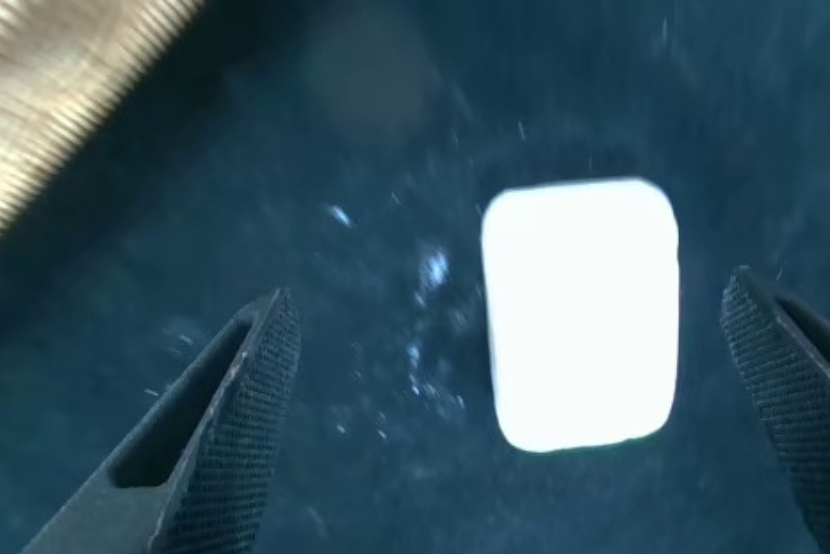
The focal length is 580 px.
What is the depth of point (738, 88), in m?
0.182
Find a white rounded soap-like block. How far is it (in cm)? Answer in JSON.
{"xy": [579, 237], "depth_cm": 17.2}
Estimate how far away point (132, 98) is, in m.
0.163
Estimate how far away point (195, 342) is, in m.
0.186
